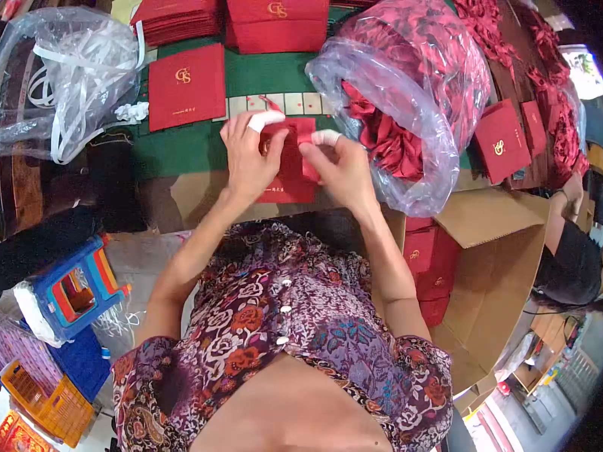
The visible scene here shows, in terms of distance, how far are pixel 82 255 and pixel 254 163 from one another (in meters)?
0.92

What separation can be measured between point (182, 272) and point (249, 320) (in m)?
0.15

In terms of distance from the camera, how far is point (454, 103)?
0.28 metres

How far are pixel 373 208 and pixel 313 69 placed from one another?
0.24 metres

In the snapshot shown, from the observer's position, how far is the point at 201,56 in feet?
0.95

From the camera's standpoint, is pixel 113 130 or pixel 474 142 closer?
pixel 113 130

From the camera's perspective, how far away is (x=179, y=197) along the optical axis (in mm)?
372

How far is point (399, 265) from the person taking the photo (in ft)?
1.14

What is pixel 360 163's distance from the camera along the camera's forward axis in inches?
11.03

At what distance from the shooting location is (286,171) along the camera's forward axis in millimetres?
371

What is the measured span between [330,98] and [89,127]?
394mm

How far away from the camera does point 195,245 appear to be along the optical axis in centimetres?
32.2

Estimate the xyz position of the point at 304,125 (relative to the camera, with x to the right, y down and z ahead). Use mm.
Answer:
(7, -154, 334)

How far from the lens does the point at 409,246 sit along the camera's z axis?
0.65 meters

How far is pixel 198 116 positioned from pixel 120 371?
398 mm

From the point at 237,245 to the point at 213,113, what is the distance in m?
0.27

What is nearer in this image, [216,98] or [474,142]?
[216,98]

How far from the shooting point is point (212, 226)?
1.053 feet

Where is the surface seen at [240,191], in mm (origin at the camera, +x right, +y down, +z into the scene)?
(-81, -47, 303)

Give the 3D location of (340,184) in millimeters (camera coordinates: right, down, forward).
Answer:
(50, -52, 288)
